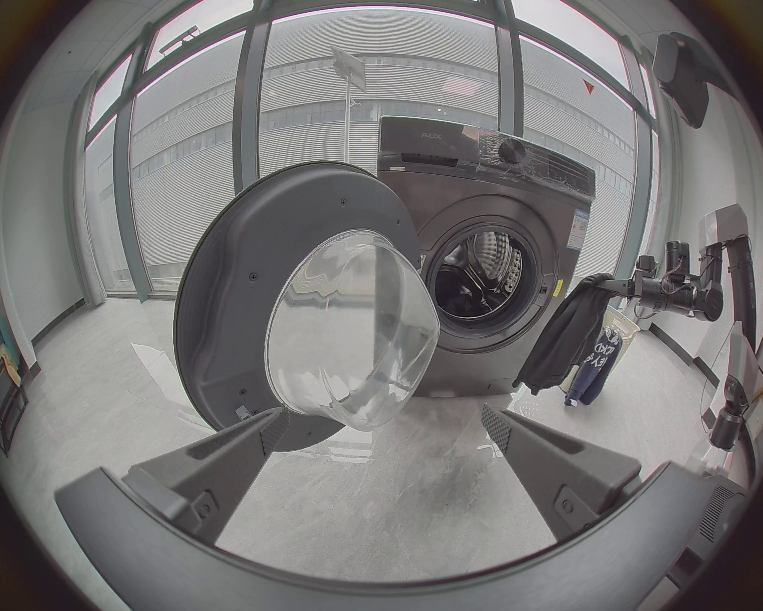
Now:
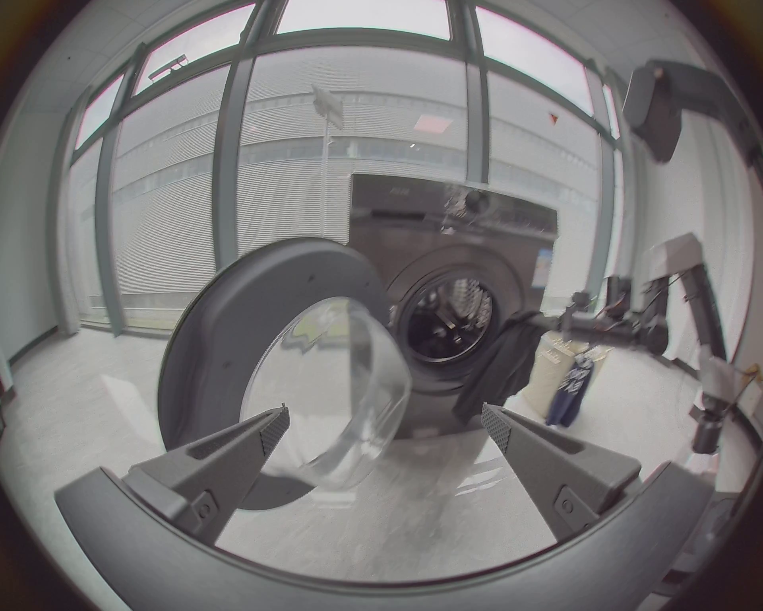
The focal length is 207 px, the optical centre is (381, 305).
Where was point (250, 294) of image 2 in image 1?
[285, 206]
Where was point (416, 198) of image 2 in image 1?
[450, 143]
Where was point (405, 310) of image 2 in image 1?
[434, 260]
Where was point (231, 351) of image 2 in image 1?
[260, 264]
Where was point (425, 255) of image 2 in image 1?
[458, 203]
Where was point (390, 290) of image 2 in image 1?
[420, 236]
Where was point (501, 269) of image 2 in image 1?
[535, 225]
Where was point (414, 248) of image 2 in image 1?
[446, 194]
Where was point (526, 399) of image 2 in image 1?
hidden
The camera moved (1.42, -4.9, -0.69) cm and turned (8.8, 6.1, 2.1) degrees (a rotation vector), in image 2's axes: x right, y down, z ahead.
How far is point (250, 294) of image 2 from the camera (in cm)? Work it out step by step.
In image 1: (285, 206)
Lens distortion: too large to triangulate
Depth by eye ~ 17.1 cm
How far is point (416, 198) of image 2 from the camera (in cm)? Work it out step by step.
In image 1: (450, 143)
Lens distortion: too large to triangulate
Depth by eye ~ 41.3 cm
